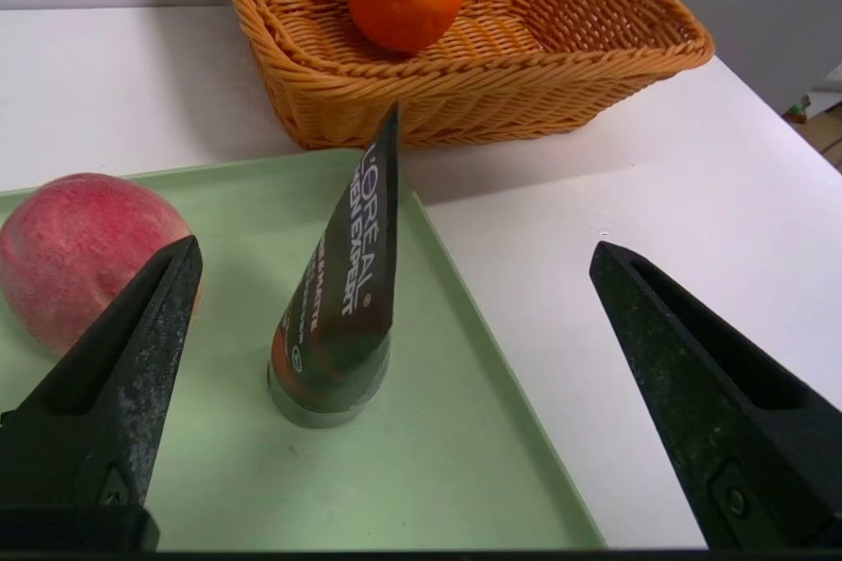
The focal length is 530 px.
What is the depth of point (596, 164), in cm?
38.2
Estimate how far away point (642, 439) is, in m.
0.26
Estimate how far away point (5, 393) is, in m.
0.21
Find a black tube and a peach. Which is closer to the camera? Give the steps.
Black tube: at (339, 316), depth: about 14.4 cm
Peach: at (70, 252), depth: about 17.4 cm
Comparison: 14.4 < 17.4
Answer: black tube
